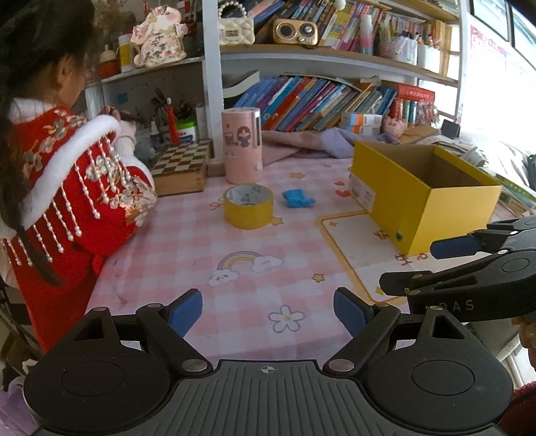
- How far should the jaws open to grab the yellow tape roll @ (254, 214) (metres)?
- 0.080 metres.
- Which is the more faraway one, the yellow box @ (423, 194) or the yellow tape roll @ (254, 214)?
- The yellow tape roll.
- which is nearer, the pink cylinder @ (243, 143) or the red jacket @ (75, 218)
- The red jacket.
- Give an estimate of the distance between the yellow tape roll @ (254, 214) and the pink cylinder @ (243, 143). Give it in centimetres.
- 18.2 centimetres.
